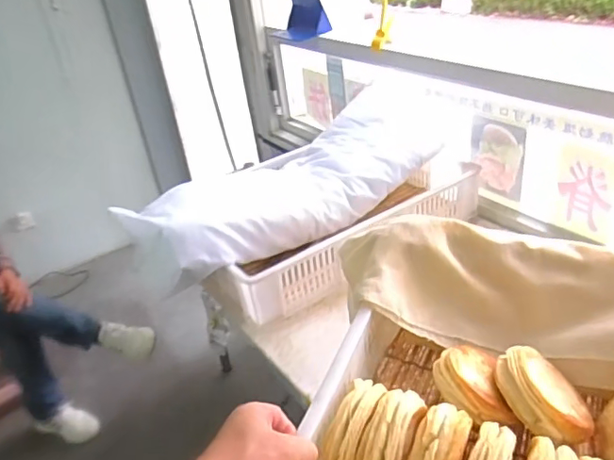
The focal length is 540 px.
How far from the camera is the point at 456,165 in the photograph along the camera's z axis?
129.2 cm

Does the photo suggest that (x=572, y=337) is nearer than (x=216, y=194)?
Yes

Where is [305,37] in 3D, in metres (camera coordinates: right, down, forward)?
(-0.007, -0.629, 1.761)

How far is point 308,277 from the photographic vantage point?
1.040m

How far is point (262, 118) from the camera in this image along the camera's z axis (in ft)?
6.780

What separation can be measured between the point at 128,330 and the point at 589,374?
1.602m

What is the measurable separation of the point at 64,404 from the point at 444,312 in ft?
6.039

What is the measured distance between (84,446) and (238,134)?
5.105ft

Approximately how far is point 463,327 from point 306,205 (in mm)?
475

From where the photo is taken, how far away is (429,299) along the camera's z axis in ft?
2.225

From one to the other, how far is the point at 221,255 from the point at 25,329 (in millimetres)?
1229

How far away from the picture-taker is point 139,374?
7.370 feet

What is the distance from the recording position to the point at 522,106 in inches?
43.57

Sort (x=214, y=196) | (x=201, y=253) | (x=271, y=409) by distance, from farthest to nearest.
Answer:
(x=214, y=196), (x=201, y=253), (x=271, y=409)

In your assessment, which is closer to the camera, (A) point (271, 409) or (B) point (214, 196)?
(A) point (271, 409)

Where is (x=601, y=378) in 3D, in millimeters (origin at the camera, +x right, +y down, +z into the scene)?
(328, 166, 605)

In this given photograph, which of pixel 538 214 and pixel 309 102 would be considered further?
pixel 309 102

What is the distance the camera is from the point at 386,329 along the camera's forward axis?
0.729 m

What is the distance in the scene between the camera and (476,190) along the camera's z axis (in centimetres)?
124.7

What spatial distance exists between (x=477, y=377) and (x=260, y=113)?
1.645 m

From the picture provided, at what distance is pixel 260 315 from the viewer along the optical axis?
0.980m

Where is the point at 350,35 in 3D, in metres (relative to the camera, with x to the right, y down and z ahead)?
(0.130, -0.587, 1.632)

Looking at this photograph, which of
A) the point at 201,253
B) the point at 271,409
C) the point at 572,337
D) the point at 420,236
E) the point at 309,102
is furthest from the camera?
the point at 309,102
